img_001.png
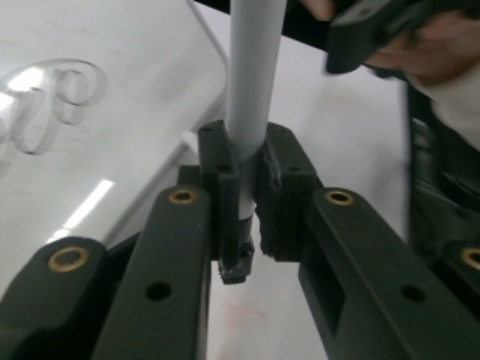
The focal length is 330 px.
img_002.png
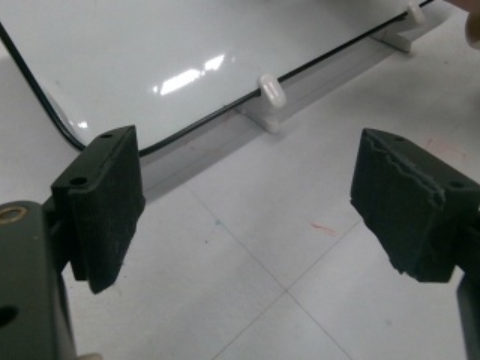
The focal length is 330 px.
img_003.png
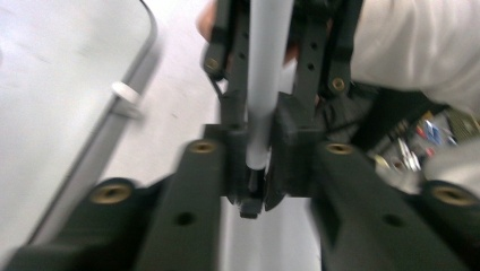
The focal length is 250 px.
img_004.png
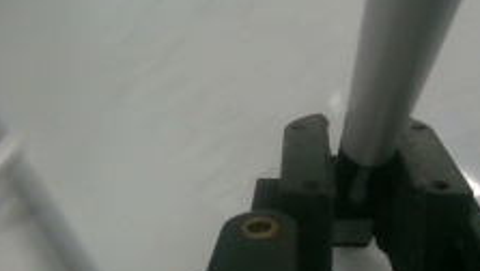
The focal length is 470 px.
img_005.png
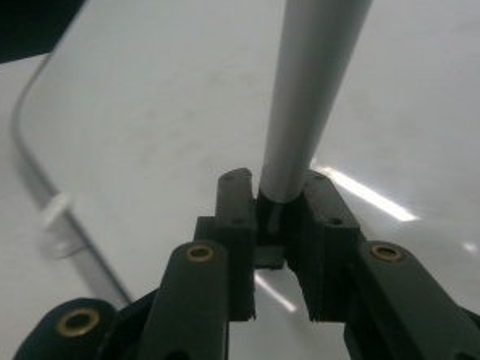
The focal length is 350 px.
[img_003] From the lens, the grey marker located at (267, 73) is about 9 cm away.
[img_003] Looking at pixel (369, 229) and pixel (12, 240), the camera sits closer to pixel (369, 229).
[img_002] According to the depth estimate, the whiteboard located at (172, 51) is 17 cm from the camera.
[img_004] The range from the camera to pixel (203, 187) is 15 cm.
